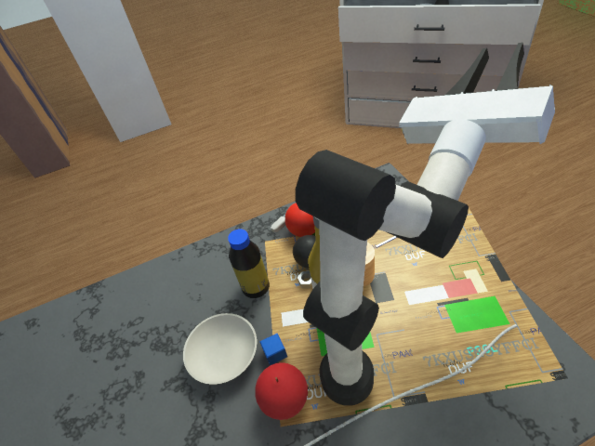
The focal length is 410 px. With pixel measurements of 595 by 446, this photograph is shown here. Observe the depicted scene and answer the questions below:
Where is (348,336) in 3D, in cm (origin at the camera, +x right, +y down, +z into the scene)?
(5.0, 11.3, 40.5)

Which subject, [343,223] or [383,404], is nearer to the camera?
[343,223]

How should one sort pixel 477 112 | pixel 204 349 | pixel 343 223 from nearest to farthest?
pixel 343 223
pixel 477 112
pixel 204 349

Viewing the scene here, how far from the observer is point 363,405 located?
54.7 cm

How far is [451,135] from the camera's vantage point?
1.377 ft

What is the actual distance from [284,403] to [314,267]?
17.3 cm

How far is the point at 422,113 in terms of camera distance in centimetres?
47.5

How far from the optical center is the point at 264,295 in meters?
0.69

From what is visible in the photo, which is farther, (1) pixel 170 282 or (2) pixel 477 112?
(1) pixel 170 282

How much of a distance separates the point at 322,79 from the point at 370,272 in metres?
2.06

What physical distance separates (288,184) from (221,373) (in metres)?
1.34

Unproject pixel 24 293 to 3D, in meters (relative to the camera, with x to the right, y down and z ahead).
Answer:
(-1.089, 0.280, 1.633)

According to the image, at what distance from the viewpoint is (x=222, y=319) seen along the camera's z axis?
642 millimetres

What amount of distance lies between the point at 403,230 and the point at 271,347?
0.32 meters

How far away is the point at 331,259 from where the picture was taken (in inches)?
14.08

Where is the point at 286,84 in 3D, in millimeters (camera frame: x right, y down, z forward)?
(-65, -848, 2496)

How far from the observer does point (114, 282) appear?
2.448 feet

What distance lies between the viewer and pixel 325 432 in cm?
53.1

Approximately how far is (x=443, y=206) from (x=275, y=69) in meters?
2.49

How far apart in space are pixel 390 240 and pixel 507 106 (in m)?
0.35

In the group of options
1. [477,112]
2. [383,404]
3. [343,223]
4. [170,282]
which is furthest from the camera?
[170,282]

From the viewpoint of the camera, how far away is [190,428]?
555mm

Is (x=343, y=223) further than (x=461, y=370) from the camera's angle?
No
